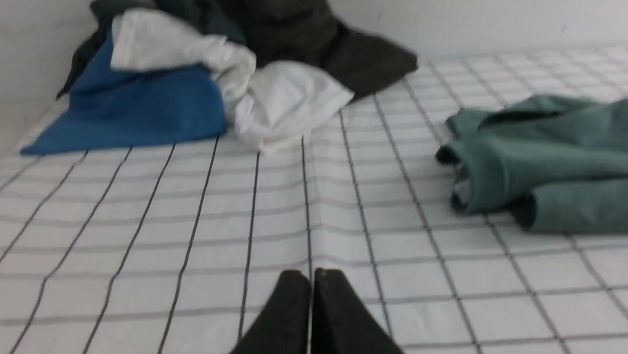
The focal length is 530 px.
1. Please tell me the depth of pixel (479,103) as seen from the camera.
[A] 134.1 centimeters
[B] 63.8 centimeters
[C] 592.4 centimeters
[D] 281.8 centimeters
B
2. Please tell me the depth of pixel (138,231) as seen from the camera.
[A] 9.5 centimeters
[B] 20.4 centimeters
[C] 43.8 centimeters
C
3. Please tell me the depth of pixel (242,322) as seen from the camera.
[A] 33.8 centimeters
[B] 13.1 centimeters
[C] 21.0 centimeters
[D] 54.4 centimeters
A
